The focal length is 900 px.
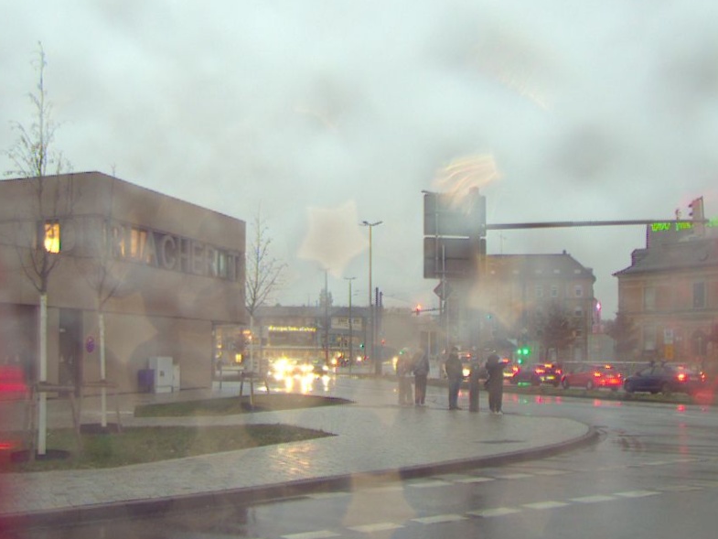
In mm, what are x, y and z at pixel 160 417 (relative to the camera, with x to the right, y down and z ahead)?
(-4526, 3241, 20025)

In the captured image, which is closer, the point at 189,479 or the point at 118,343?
the point at 189,479

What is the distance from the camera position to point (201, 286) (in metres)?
38.4

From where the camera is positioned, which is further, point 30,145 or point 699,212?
point 699,212

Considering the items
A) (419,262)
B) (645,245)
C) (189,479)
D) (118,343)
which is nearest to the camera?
(189,479)

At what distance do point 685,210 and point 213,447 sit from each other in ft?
69.7

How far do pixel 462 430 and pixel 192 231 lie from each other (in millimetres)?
23615

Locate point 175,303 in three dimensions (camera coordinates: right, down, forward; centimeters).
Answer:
(-757, 130, 3622)

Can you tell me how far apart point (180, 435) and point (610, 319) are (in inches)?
2002

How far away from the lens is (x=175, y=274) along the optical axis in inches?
1426

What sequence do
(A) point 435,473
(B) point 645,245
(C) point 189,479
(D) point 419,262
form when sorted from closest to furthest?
1. (C) point 189,479
2. (A) point 435,473
3. (D) point 419,262
4. (B) point 645,245

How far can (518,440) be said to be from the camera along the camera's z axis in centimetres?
1421

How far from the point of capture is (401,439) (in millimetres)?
14383

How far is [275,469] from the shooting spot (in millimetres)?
10183

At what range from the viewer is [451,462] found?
12.2m

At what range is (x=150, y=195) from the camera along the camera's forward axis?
34.3 m

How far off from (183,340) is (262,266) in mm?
11593

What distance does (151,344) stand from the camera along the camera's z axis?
112 ft

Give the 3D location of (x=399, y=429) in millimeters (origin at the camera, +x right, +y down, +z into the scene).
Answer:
(688, 2773, 16310)

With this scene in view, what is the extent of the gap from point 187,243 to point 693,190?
19.0 m

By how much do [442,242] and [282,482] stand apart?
57.8ft

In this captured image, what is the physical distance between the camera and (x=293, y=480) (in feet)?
32.5

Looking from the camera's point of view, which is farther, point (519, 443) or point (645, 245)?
point (645, 245)
